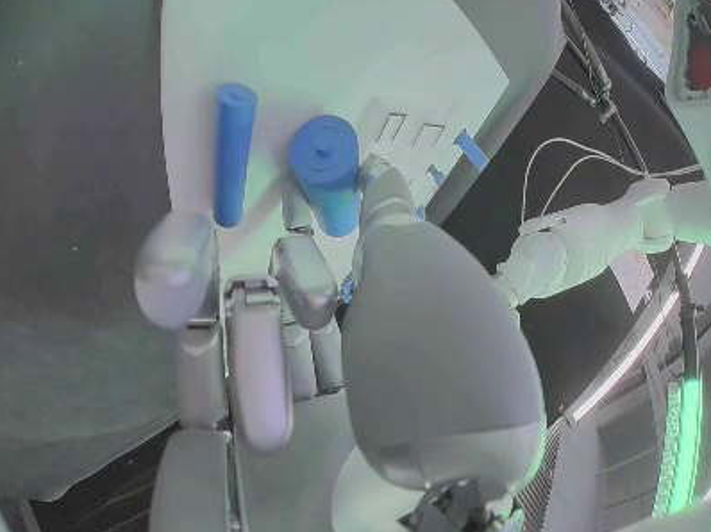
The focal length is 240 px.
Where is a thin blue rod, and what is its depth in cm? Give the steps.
Pixel: (233, 152)
Edges: (231, 227), (237, 85)
Size in the image = √((237 - 231)² + (227 - 85)²) = 142 px
Physical size ≈ 4.9 cm
Depth = focal length × physical size / size in the image = 240 × 4.9 / 142 = 8.3 cm
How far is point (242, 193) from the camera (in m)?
0.093
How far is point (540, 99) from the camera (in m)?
0.525
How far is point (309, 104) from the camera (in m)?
0.105
